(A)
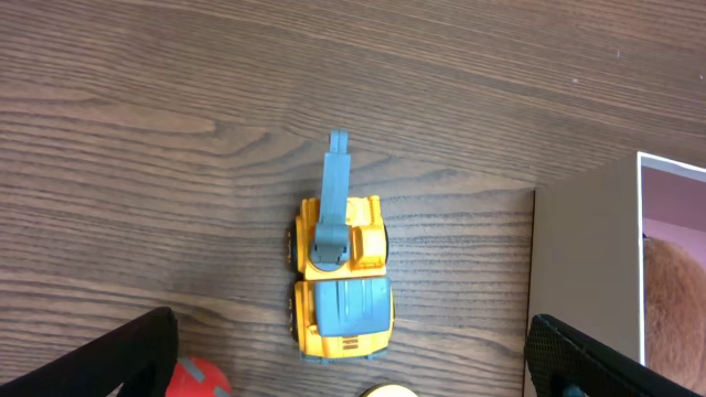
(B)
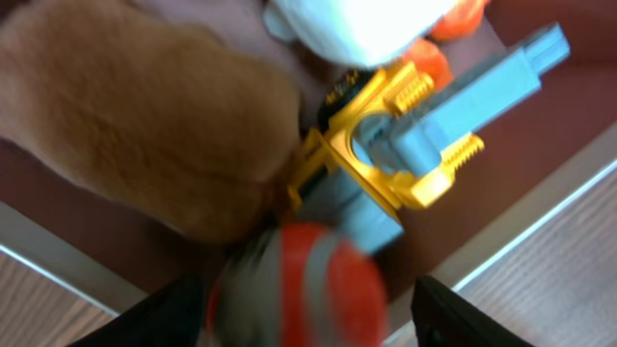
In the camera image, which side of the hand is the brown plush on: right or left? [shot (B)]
left

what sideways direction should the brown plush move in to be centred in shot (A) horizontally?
left

